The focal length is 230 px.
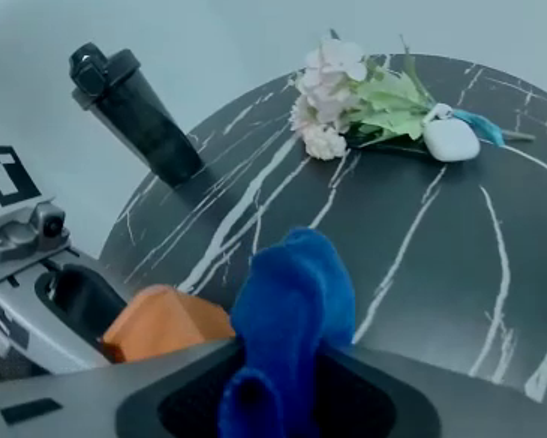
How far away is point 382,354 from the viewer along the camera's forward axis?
0.07 m

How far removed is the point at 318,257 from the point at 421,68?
0.42m

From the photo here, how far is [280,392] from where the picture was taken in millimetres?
80

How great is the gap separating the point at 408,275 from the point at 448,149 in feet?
0.42

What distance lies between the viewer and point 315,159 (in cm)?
26.1

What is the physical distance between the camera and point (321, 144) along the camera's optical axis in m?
0.23

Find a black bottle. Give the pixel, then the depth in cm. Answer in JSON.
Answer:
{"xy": [135, 114], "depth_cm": 24.6}

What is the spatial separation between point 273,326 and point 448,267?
0.15 m

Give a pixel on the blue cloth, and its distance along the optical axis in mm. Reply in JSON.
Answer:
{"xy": [280, 348], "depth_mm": 83}

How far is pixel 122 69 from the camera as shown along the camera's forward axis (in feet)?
0.66

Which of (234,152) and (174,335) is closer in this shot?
(174,335)

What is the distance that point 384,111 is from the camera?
0.20 m

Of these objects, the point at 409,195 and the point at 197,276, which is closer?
the point at 409,195

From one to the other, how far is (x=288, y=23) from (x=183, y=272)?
0.98 meters

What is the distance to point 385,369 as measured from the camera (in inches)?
2.53

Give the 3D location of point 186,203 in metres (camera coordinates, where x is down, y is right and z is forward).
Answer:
(-0.022, -0.120, 0.302)

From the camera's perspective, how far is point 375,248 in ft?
0.58

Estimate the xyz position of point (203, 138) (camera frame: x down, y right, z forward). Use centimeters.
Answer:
(-14.7, -12.8, 39.5)
